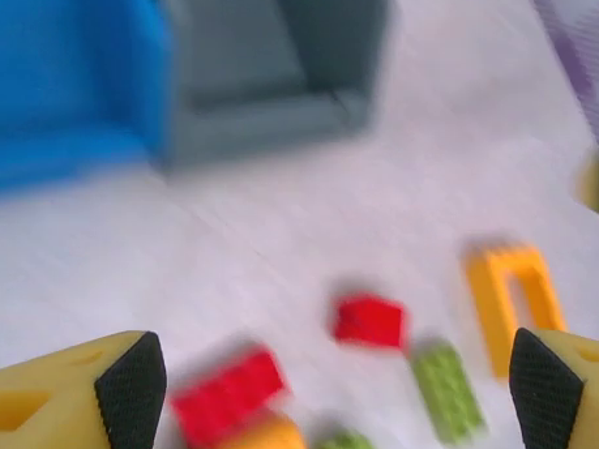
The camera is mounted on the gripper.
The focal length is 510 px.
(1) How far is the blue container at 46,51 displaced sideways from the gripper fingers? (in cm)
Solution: 18 left
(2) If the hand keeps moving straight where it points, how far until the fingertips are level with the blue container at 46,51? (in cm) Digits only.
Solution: 26
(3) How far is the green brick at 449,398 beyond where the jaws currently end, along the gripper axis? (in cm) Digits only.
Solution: 18
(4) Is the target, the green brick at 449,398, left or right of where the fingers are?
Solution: right
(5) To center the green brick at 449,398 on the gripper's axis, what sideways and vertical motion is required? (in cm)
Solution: 8 right, then 24 down
